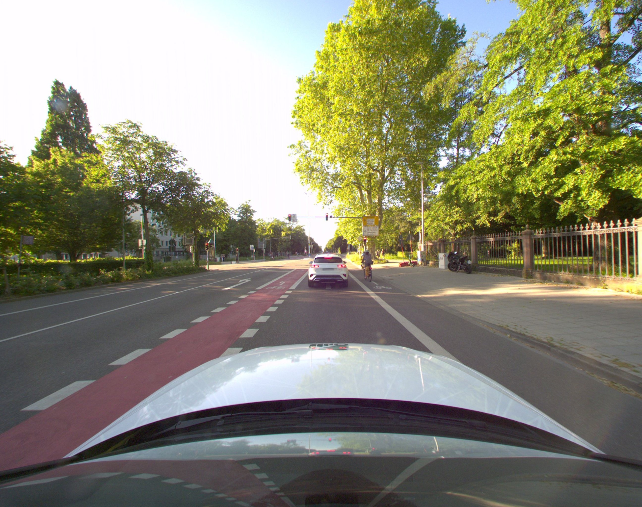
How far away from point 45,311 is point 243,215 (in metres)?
63.3

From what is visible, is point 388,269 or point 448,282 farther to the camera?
point 388,269

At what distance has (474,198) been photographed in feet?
41.7

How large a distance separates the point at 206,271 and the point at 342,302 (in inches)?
875

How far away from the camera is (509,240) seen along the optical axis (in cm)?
1109

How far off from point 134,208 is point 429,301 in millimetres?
22824

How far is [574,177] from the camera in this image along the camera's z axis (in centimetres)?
815

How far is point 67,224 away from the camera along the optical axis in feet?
69.4

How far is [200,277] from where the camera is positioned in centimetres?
1722

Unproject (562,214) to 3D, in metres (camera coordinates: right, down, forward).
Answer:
(8.33, -1.30, 8.43)

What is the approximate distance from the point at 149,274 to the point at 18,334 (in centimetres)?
1427

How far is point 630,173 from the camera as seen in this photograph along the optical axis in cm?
696

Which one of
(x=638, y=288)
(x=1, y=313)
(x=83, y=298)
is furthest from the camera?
(x=83, y=298)

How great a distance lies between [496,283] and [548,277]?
5.93ft

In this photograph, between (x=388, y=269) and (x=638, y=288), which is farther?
(x=388, y=269)

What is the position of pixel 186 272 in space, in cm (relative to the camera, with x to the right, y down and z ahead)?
(-1275, 185, 2195)

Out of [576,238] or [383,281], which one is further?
[383,281]

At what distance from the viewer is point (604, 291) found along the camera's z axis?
22.3ft

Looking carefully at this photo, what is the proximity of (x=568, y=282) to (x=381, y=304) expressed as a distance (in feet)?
22.5

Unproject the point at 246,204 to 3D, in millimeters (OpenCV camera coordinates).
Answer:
(-22059, -13020, 67112)

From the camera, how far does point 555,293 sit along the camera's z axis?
7030 mm

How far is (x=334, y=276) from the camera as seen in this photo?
1041 cm

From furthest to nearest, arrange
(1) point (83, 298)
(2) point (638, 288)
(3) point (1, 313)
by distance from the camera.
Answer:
1. (1) point (83, 298)
2. (3) point (1, 313)
3. (2) point (638, 288)
